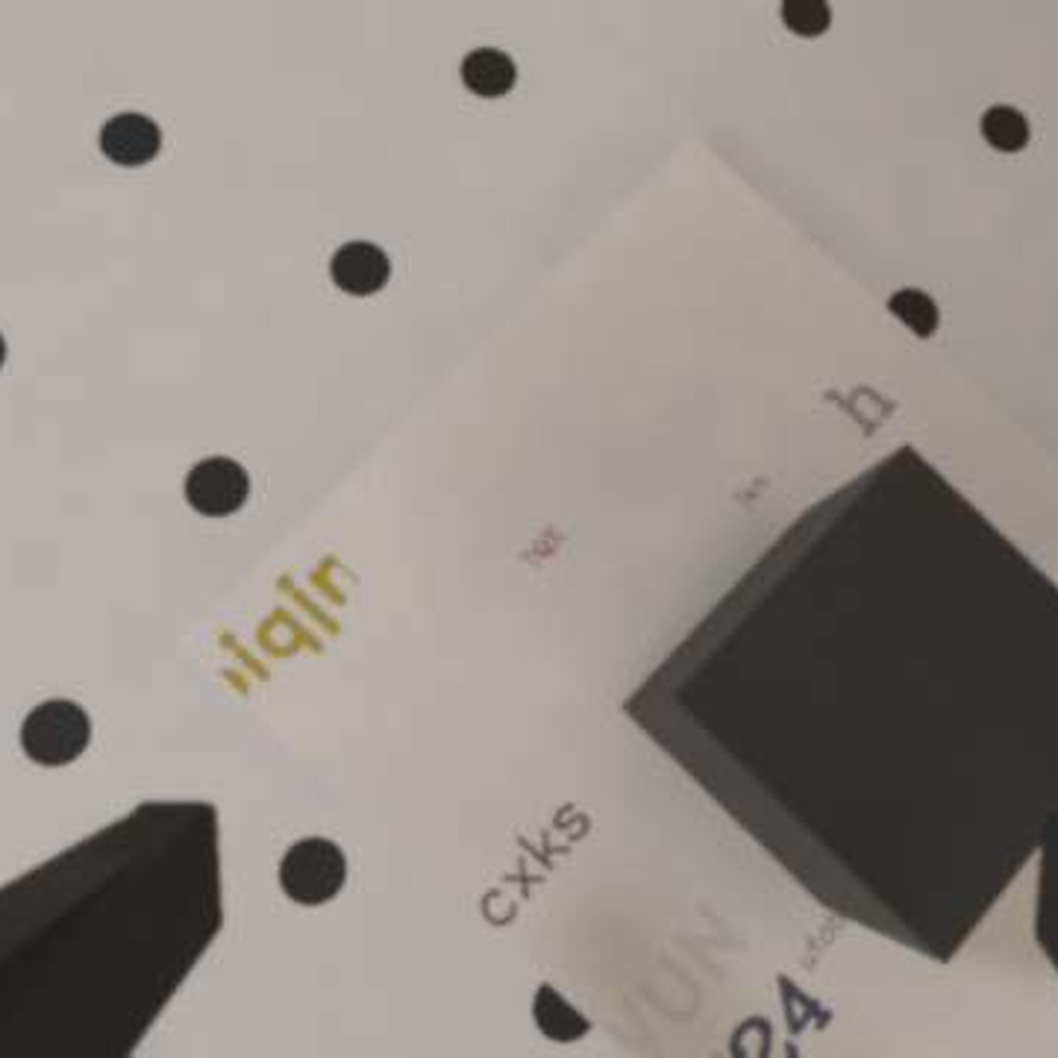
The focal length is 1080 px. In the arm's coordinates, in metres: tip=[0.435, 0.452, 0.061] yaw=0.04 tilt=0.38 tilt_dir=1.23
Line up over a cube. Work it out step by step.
Cube: at (894, 703)
Where the gripper would land: (565, 820)
Error right in the image ≈ 0.039 m
Error up in the image ≈ 0.018 m
Image right, in the arm's axes = (cos(yaw), sin(yaw)) = (cos(0.04), sin(0.04)) = (0.999, 0.040)
Image up, in the arm's axes = (-sin(yaw), cos(yaw)) = (-0.040, 0.999)
Move = error right * image right + error up * image up = 0.039 * (0.999, 0.040) + 0.018 * (-0.040, 0.999) = (0.038, 0.020) m
New position = tip + move = (0.435, 0.452) + (0.038, 0.020) = (0.473, 0.472) m
Distance to move = sqrt(0.038^2 + 0.020^2) = 0.043 m
Lined up before the move (within 0.02 m)? 0.043 >= 0.02, so no
